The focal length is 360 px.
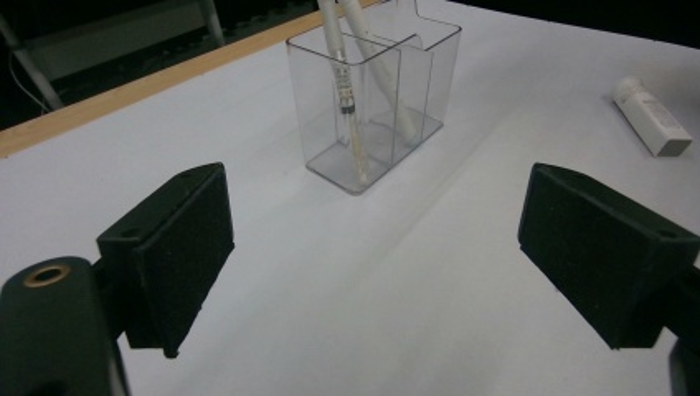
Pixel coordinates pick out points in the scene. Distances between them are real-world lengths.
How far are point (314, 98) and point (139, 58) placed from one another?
1916 millimetres

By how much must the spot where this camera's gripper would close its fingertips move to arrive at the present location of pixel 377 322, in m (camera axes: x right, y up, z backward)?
(0.005, -0.067, -0.086)

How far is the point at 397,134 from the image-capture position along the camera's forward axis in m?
0.27

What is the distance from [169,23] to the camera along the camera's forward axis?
5.170ft

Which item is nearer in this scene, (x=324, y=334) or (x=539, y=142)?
(x=324, y=334)

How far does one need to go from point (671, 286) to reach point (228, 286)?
20.5cm

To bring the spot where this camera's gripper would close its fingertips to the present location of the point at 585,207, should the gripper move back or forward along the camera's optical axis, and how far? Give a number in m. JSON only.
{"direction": "back", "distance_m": 0.032}

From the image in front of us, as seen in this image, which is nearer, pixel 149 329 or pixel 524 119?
pixel 149 329

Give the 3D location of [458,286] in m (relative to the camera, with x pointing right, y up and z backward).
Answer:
(0.064, -0.052, -0.211)

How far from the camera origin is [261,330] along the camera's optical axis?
197mm

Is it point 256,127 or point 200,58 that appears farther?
point 200,58

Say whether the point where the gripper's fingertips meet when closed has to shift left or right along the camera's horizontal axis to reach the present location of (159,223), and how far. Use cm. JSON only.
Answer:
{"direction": "left", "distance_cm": 4.6}

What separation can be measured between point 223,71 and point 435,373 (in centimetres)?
39.6

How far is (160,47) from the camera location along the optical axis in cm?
165.2

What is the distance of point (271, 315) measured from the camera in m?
0.20

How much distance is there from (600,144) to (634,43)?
247mm

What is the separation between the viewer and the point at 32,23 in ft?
4.24

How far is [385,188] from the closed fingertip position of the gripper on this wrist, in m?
0.16

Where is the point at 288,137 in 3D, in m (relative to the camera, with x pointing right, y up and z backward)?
(-0.057, 0.055, -0.327)

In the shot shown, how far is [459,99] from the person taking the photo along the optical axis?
1.192ft

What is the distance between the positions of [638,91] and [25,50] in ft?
5.74

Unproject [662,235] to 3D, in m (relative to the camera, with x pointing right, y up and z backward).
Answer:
(0.057, -0.007, -0.065)

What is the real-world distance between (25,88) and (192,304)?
1.80 meters

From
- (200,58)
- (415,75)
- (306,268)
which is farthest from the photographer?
(200,58)

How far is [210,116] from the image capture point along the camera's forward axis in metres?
0.36

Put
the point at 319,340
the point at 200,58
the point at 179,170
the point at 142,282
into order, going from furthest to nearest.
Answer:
the point at 200,58 > the point at 179,170 > the point at 319,340 > the point at 142,282

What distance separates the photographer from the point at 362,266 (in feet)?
0.74
